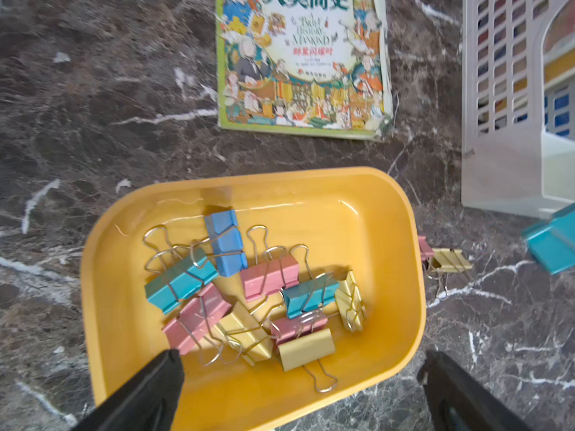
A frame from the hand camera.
Q1. Is the shallow yellow plastic tray near (342, 211) inside 99mm of the manipulator's finger tips?
1: Yes
2: No
A1. 2

Q2. How far ahead, along the approach direction, is the picture book near (303, 78) from the gripper fingers?
1: 48mm
2: 234mm
3: 81mm
4: 138mm
A2. 2

Q3. Where do I need to move, side to side and up and down, to be pointing at the white file organizer near (530, 170)?
1: left 238mm and up 7mm
2: right 238mm and up 7mm
A3. 2

